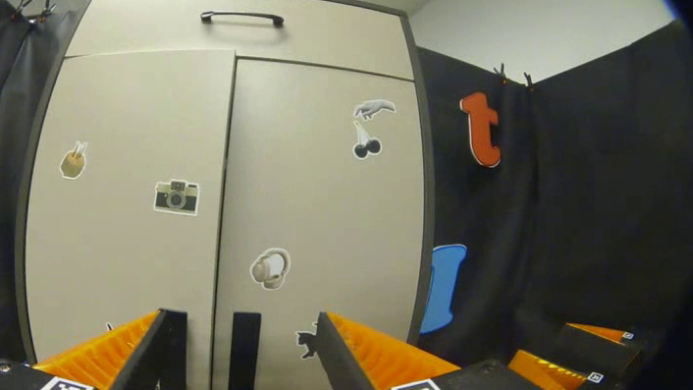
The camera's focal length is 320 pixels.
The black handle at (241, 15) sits 13.7 inches from the camera.
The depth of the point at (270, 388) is 11.5 inches.
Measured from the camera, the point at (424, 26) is 80.3 inches away.
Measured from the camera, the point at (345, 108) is 15.0 inches away.
